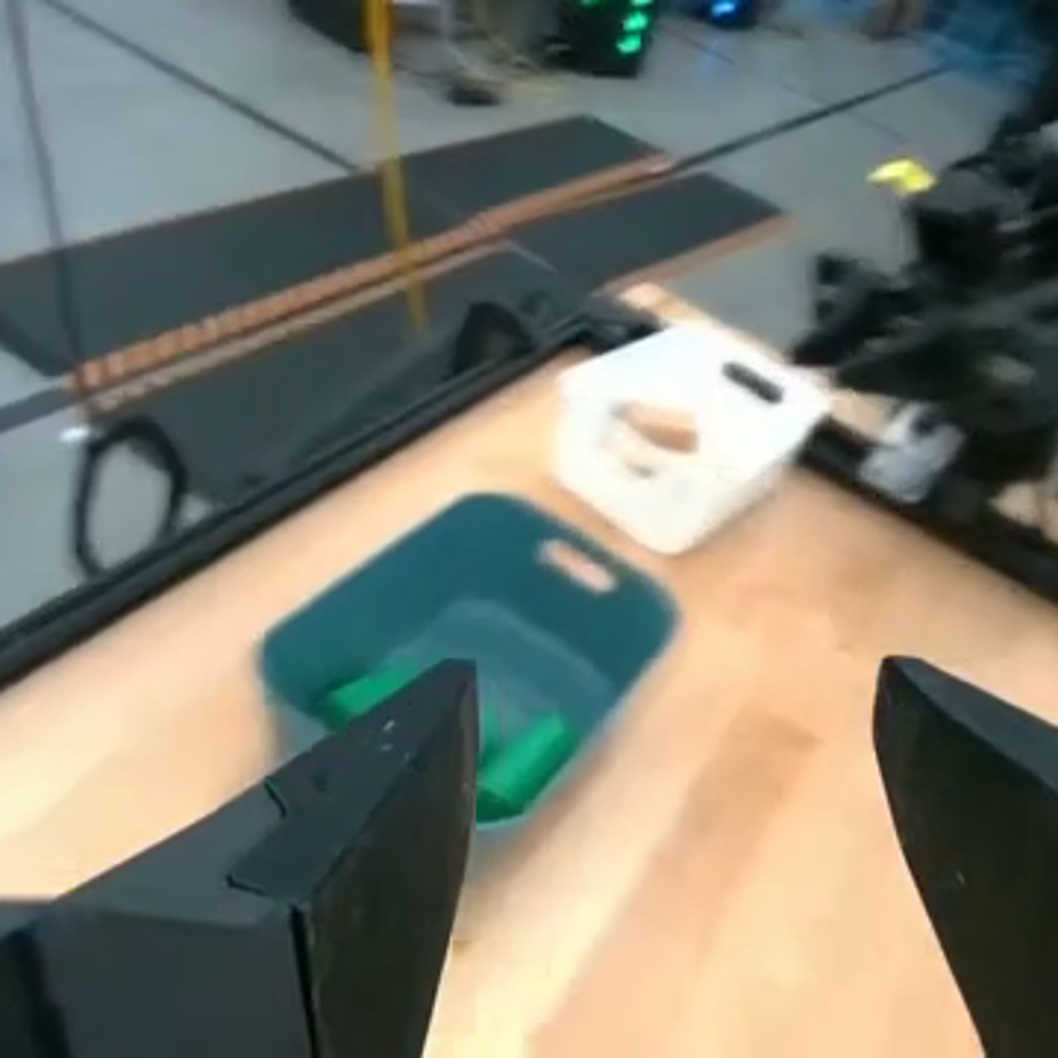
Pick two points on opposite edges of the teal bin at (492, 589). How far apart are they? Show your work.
Actual span ≈ 16.0 cm
Opposite edges: (352, 574), (587, 745)
Apparent span = √((587 - 352)² + (745 - 574)²) = 291 px
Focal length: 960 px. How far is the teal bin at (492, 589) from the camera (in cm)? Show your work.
Depth = focal length × actual span / apparent span = 960 × 16.0 / 291 = 52.8 cm
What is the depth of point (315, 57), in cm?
348.3
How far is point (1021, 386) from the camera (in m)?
0.520
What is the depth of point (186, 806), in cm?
44.2
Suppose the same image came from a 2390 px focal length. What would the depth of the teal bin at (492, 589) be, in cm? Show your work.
Depth = focal length × actual span / apparent span = 2390 × 16.0 / 291 = 131.4 cm
